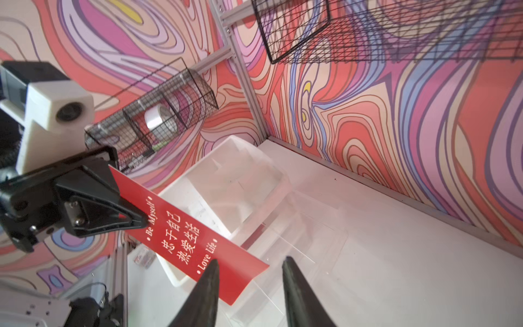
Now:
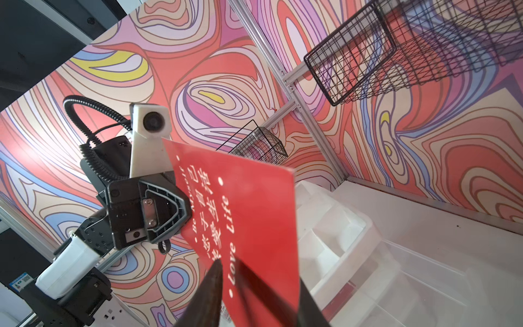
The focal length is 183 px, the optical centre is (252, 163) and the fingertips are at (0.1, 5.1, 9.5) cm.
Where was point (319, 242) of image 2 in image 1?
[242, 192]
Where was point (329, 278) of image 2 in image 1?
[248, 221]
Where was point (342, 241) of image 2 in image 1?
[260, 190]
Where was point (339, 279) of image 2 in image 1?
[256, 221]
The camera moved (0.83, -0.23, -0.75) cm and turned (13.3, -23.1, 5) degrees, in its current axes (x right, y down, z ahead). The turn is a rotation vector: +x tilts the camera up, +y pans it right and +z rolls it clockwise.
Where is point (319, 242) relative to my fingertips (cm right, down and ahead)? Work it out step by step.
Same point in image 1: (242, 192)
Lens distortion: small
Corrected for the turn = (242, 192) rotated by (-13.3, 23.1, -5) degrees = (326, 240)
Parallax in x = 326 - 319 = 7 px, too small to triangulate
Depth by eye ≈ 30.2 cm
Right of the camera ≈ 11.1 cm
Down from the camera ≈ 12.3 cm
Offset = (right, down, depth) - fingertips = (11.1, 12.3, 30.2) - (0.1, 5.1, 9.5) = (11.0, 7.2, 20.7) cm
Is that point where the fingertips would close? no
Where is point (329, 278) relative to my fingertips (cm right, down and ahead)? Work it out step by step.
Same point in image 1: (248, 221)
Lens distortion: small
Corrected for the turn = (248, 221) rotated by (-13.3, 23.1, -5) degrees = (338, 277)
Parallax in x = 338 - 329 = 9 px, too small to triangulate
Depth by eye ≈ 24.6 cm
Right of the camera ≈ 10.4 cm
Down from the camera ≈ 14.4 cm
Offset = (right, down, depth) - fingertips = (10.4, 14.4, 24.6) - (0.1, 5.1, 9.5) = (10.3, 9.3, 15.1) cm
Is that point where the fingertips would close? no
